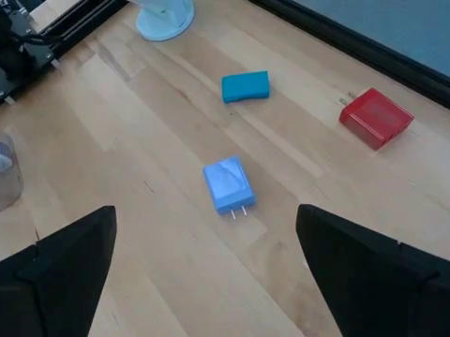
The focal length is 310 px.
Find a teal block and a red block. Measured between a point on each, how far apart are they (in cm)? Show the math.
Teal block: at (246, 86), depth ≈ 41.0 cm
Red block: at (377, 116), depth ≈ 33.2 cm
Offset across the image ≈ 13.9 cm
Depth offset = 41.0 − 33.2 = 7.8 cm
Total distance = √(offset across the image² + depth offset²) = √(13.9² + 7.8²) = 15.9 cm
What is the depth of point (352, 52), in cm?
39.8
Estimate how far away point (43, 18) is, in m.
0.643
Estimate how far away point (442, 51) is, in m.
0.384
